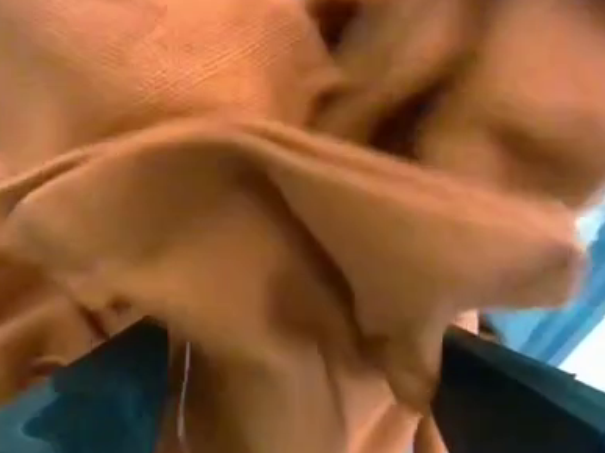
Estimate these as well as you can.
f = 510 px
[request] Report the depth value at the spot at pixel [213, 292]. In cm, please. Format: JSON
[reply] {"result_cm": 8.6}
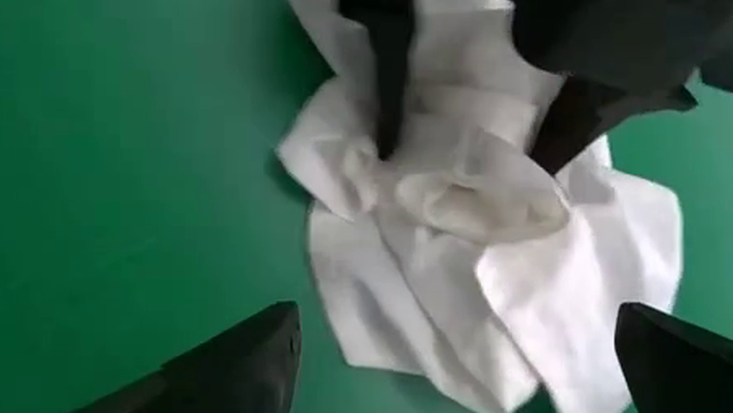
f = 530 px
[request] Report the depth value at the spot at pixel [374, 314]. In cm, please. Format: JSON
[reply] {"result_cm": 22.7}
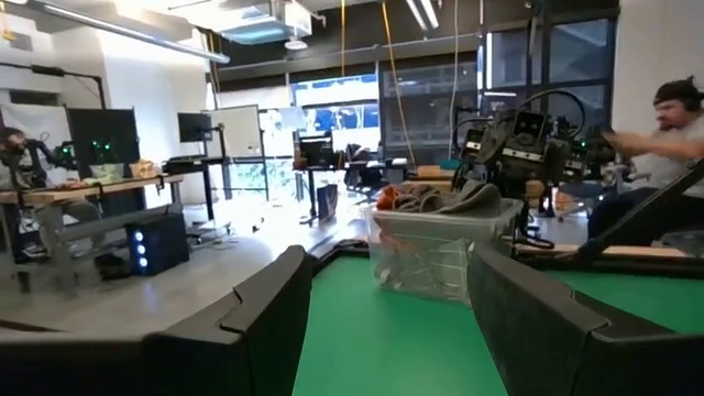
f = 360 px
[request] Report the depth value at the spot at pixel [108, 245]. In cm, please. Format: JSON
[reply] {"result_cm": 341.6}
